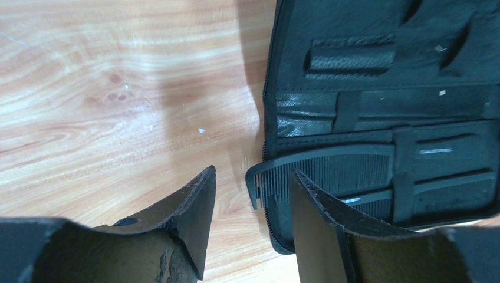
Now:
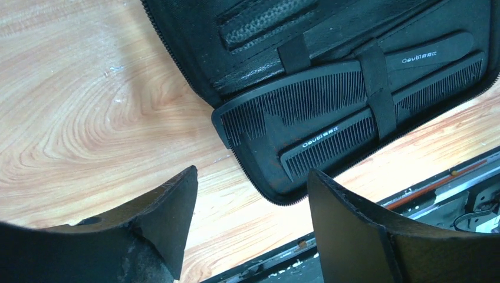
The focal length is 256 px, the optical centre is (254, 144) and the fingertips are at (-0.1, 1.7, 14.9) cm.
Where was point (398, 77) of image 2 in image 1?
[422, 168]
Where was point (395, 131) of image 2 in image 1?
[409, 221]
